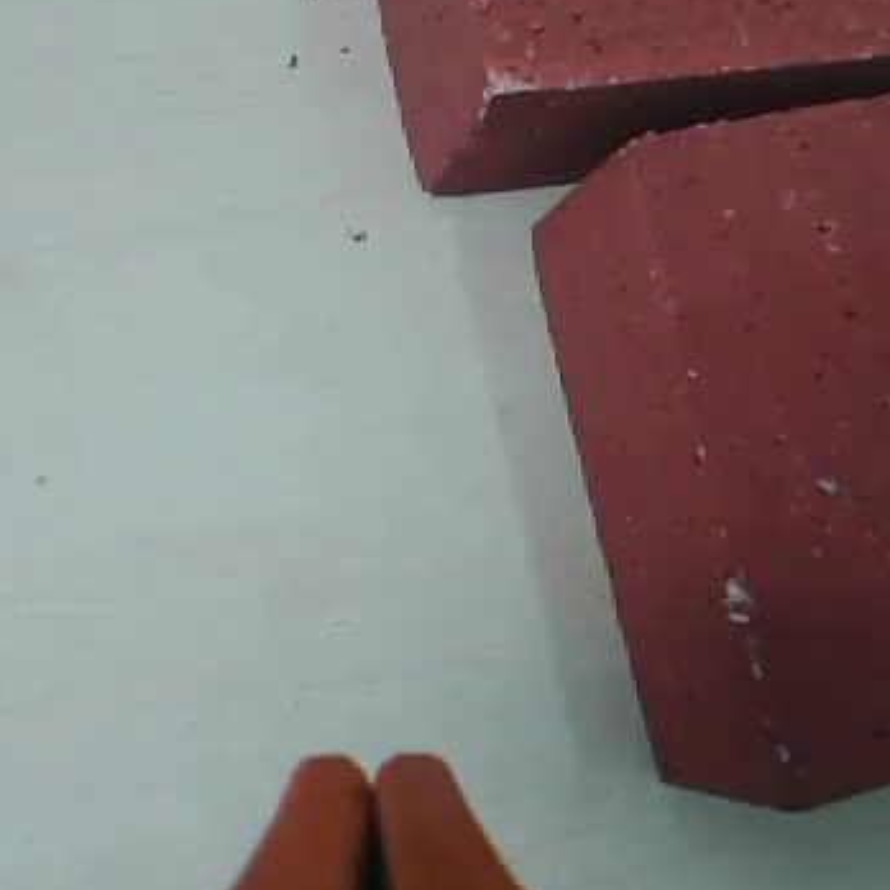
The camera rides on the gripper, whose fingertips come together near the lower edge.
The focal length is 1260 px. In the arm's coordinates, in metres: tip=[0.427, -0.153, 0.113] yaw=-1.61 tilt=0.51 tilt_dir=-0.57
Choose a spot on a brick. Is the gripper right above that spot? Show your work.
Brick: at (868, 333)
Going straight down, the gripper lands at: (187, 734)
Gap right in the picture: about 0.111 m
Gap up in the picture: about 0.072 m
Picture right, in the arm's axes = (cos(yaw), sin(yaw)) = (cos(-1.61), sin(-1.61)) = (-0.039, -0.999)
Picture up, in the arm's axes = (-sin(yaw), cos(yaw)) = (0.999, -0.039)
Move = gap right * picture right + gap up * picture up = 0.111 * (-0.039, -0.999) + 0.072 * (0.999, -0.039) = (0.068, -0.114) m
New position = tip + move = (0.427, -0.153) + (0.068, -0.114) = (0.495, -0.267) m
Length of the move = sqrt(0.068^2 + (-0.114)^2) = 0.133 m
Lined up (within 0.02 m)? 0.133 >= 0.02, so no
